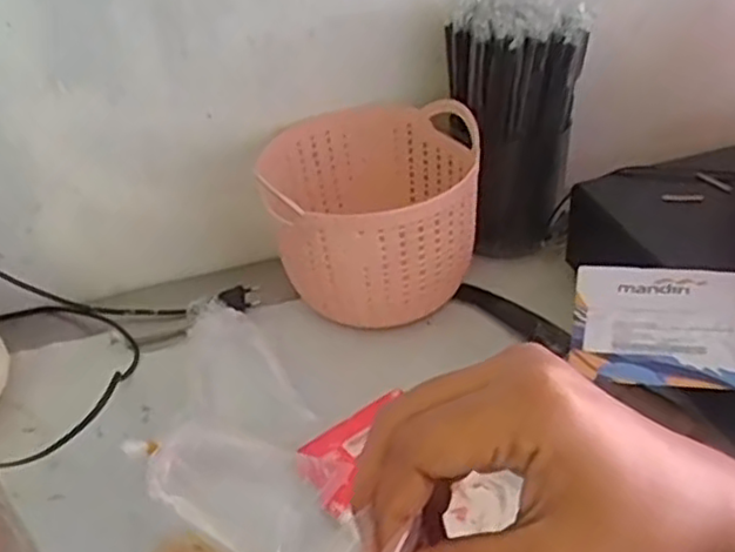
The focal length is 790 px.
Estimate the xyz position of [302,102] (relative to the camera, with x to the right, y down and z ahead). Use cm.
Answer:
(-5.6, -15.1, 69.8)

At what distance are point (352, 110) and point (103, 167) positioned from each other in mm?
217

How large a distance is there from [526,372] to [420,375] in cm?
38.2

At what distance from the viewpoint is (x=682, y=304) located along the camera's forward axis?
52.1 centimetres

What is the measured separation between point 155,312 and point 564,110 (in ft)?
1.298

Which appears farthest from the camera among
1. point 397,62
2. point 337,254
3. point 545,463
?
point 397,62

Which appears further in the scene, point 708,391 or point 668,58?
point 668,58

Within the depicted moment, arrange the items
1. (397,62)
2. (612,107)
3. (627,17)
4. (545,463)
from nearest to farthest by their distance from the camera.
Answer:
1. (545,463)
2. (397,62)
3. (627,17)
4. (612,107)

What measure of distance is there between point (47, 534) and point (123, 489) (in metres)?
0.055

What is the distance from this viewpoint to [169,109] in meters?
0.663

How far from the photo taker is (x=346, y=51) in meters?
0.683

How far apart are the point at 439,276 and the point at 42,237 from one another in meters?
0.344

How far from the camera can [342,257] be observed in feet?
1.976

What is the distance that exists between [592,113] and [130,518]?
27.97 inches

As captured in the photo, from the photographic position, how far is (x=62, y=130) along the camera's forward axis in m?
0.652

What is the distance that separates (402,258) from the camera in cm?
60.1

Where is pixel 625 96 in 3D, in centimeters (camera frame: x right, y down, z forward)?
(30.0, -20.8, 91.1)

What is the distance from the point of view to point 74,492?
0.554 metres

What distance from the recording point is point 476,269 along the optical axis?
0.713 meters

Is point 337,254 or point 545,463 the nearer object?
point 545,463

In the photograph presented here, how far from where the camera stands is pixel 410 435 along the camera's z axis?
23.9 cm

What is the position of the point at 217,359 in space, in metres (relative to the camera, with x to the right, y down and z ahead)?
(-0.115, 0.065, 0.610)

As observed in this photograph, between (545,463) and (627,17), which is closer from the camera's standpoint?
(545,463)
